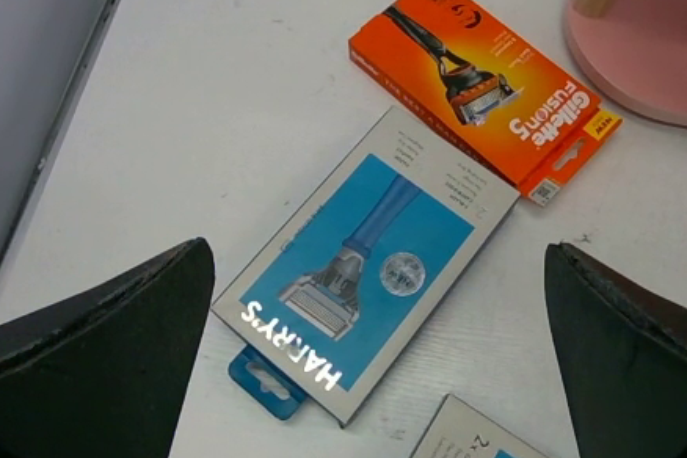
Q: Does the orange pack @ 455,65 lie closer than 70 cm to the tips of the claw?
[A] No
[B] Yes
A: B
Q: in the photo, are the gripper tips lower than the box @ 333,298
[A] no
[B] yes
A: A
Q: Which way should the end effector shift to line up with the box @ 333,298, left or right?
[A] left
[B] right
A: A
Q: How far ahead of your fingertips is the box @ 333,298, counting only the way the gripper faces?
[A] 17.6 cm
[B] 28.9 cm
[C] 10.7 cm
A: C
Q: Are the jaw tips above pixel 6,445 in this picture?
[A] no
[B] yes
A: B
